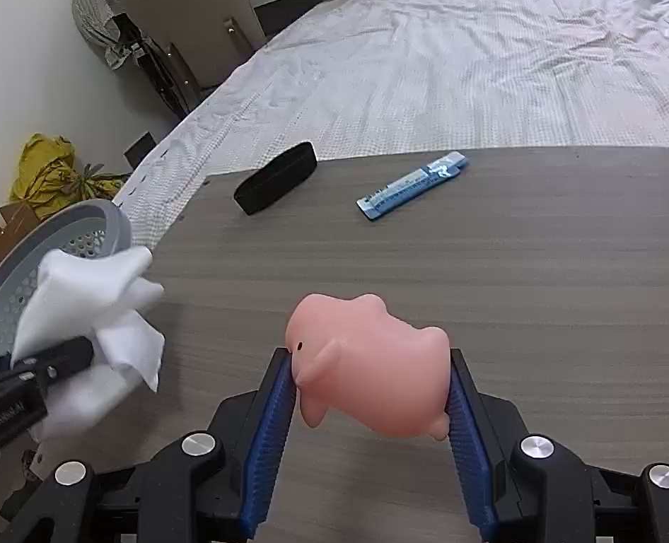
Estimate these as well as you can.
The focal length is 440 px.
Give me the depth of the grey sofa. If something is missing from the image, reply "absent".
absent

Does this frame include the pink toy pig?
Yep.

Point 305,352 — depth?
10.5 centimeters, roughly.

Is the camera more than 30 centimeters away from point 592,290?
Nope.

